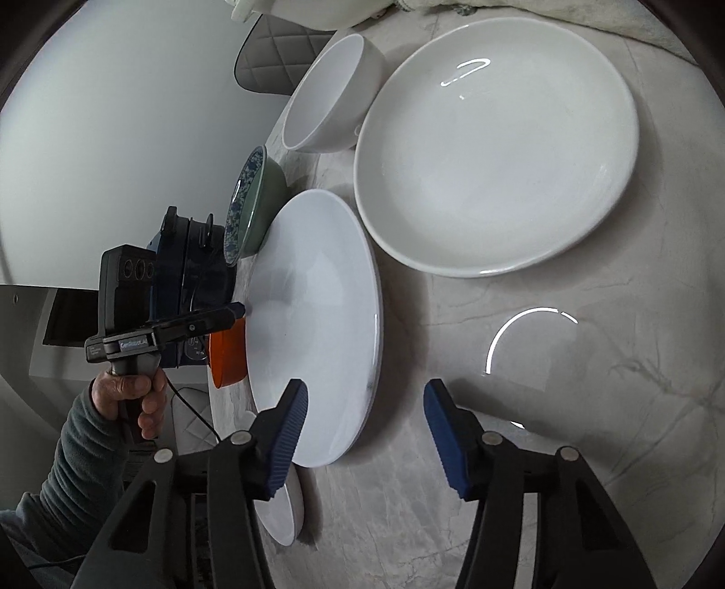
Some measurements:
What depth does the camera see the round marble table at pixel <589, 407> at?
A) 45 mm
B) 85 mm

B

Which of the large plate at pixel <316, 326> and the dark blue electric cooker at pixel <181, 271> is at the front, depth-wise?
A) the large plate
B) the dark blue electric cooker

A

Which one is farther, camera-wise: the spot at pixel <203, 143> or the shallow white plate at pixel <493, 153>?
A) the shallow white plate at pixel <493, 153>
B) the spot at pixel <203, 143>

B

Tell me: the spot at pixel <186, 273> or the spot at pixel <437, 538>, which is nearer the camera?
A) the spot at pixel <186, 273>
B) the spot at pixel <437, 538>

B

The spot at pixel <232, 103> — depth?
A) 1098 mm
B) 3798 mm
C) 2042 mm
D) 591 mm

D

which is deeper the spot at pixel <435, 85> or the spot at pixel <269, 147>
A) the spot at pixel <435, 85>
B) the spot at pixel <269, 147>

B

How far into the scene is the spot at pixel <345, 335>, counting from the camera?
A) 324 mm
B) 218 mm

B

